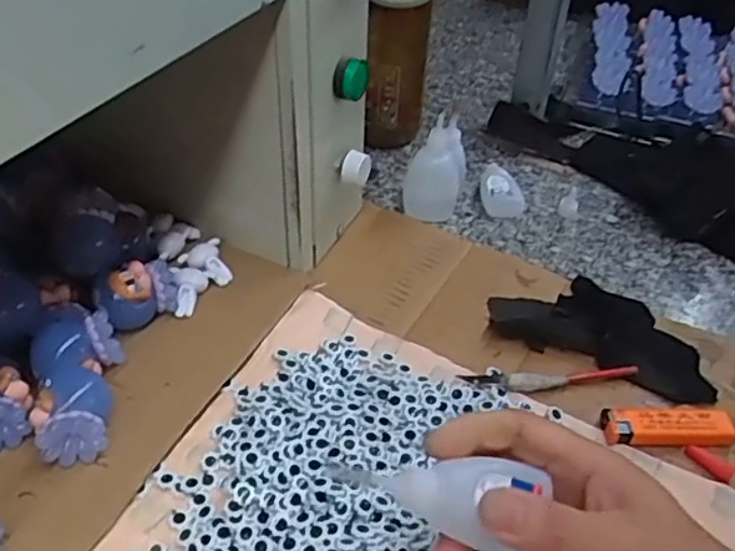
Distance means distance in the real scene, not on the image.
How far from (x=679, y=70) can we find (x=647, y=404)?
1.357 feet

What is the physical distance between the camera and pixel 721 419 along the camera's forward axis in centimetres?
44.4

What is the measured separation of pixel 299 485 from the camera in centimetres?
39.1

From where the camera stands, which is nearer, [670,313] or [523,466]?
[523,466]

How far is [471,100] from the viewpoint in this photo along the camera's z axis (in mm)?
774

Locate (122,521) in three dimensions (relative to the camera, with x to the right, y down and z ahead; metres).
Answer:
(-0.132, 0.132, 0.387)

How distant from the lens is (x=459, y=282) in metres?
0.54

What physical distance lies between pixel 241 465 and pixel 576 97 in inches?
19.75

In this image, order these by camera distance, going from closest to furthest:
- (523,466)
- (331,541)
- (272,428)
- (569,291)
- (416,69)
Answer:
(523,466)
(331,541)
(272,428)
(569,291)
(416,69)

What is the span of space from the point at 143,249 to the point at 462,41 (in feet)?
1.71

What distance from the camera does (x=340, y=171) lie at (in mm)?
525

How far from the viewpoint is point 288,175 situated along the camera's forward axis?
0.47 meters

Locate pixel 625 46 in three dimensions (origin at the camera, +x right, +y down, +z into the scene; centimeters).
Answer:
(27.1, -24.0, 75.4)

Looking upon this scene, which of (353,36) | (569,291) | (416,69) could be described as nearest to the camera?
(353,36)

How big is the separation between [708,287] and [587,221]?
0.363 feet

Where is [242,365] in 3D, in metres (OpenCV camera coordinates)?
(-0.082, 0.059, 0.473)

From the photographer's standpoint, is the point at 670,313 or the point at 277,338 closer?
the point at 277,338

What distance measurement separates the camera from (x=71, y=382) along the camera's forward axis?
0.40 meters

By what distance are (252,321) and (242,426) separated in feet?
0.29

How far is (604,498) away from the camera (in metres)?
0.28

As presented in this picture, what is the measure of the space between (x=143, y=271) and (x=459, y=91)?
450mm

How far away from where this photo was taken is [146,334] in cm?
47.2

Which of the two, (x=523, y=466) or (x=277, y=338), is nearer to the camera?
(x=523, y=466)
